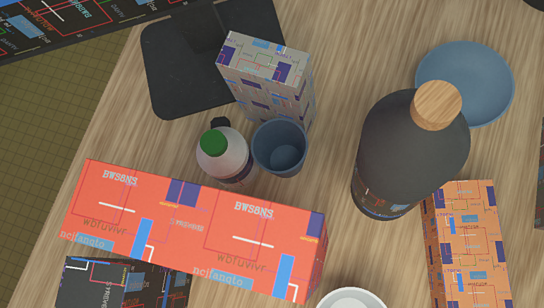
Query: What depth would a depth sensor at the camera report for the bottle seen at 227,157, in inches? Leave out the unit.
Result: 19.6
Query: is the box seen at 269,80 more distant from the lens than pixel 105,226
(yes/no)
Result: Yes
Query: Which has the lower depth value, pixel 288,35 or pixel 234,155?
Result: pixel 234,155
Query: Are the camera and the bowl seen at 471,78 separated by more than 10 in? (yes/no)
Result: Yes
